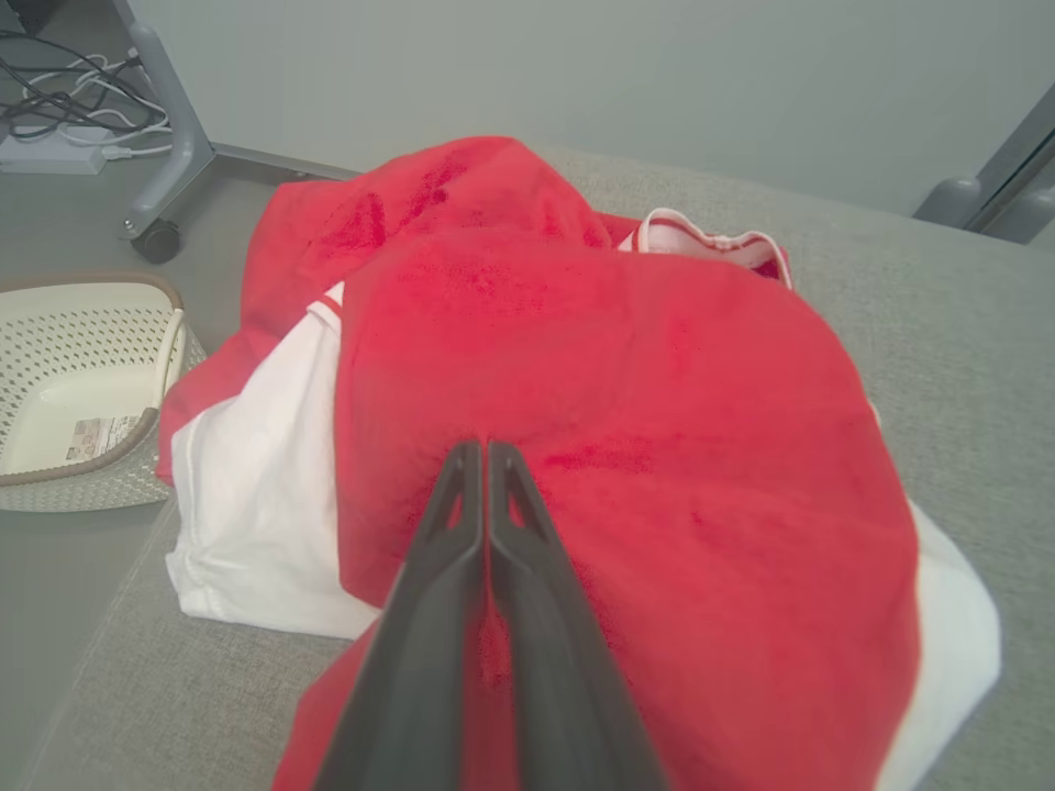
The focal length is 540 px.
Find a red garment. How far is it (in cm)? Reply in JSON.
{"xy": [657, 371], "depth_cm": 15.4}
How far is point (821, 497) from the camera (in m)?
0.139
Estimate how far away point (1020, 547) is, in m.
0.191
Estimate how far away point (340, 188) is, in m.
0.232
